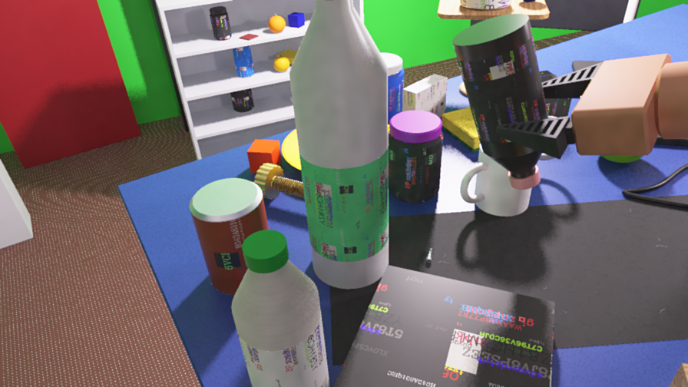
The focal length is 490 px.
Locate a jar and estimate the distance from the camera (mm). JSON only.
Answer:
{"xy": [415, 156], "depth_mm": 612}

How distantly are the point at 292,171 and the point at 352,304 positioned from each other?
0.281 metres

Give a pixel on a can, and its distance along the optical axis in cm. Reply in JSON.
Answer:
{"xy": [227, 227], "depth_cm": 48.2}

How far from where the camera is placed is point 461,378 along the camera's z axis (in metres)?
0.410

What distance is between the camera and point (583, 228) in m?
0.599

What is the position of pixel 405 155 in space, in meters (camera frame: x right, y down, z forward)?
(0.077, -0.047, 0.615)

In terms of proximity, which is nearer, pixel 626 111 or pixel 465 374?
pixel 626 111

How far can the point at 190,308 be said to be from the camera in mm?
529

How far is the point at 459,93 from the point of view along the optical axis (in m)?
0.937

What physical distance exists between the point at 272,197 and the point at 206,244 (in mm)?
190

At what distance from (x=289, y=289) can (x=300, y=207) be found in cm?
33.0

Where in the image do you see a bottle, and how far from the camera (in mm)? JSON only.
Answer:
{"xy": [503, 89], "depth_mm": 439}

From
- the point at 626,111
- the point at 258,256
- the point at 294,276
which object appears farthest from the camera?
the point at 626,111

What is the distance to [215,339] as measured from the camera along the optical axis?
493 millimetres

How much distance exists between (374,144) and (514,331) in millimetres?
210

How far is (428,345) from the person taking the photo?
438mm

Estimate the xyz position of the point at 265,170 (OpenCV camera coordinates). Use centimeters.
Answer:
(-10.5, -3.0, 66.2)

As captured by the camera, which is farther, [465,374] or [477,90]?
[477,90]

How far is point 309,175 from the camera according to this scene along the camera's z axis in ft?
1.550

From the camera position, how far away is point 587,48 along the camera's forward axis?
109.0cm
